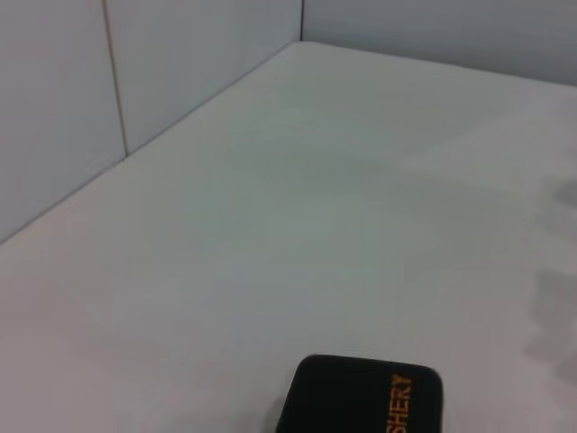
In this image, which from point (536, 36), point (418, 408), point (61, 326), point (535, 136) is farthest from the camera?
point (536, 36)

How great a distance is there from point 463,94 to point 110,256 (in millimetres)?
441

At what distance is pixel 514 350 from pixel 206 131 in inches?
12.82

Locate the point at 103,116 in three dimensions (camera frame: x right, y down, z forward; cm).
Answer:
(-13.8, -7.9, 42.7)

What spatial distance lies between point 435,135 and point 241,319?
304mm

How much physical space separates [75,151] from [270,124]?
19.3 centimetres

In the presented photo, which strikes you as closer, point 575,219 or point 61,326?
point 61,326

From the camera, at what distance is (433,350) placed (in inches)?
12.21

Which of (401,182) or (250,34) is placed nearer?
(401,182)

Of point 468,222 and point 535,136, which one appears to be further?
point 535,136

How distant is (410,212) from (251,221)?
12.2 centimetres

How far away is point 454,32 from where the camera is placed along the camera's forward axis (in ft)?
2.299

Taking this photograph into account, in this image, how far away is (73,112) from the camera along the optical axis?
0.396 m

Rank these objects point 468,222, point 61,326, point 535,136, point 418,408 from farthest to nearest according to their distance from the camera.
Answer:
1. point 535,136
2. point 468,222
3. point 61,326
4. point 418,408

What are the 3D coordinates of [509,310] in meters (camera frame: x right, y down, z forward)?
(0.139, 0.056, 0.339)

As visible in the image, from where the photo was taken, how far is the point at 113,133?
0.442m

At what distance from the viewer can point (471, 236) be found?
1.313 ft

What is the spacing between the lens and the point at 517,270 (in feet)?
1.220

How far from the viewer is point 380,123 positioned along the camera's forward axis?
550 millimetres

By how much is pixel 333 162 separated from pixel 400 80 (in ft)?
0.731

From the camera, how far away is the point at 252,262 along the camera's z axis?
1.194ft

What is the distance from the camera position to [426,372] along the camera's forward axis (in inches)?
10.43

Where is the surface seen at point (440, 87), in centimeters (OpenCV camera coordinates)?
(18.1, -15.2, 63.6)
